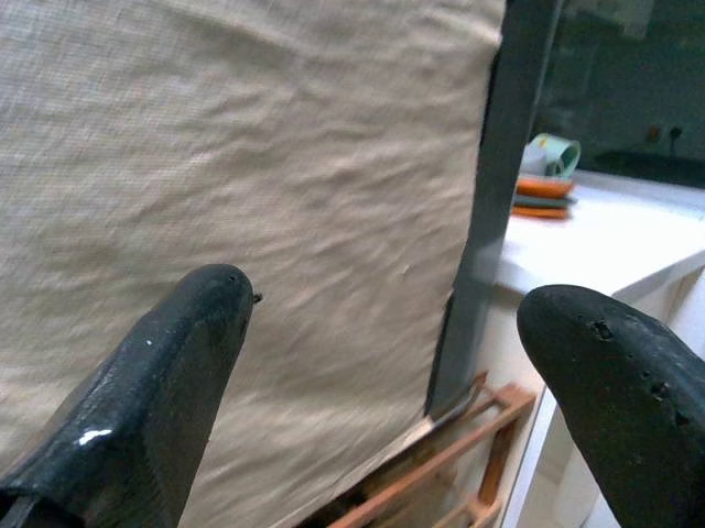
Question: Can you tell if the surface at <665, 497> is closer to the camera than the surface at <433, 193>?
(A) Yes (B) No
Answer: A

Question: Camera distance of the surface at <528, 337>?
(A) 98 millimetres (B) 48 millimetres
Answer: A

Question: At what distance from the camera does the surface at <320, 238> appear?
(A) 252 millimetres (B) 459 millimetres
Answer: A

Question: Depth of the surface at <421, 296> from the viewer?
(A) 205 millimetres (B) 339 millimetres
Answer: B

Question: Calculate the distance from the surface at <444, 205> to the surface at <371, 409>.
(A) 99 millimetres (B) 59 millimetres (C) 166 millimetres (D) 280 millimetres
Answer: C

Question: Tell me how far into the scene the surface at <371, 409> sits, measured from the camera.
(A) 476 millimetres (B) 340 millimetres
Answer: B

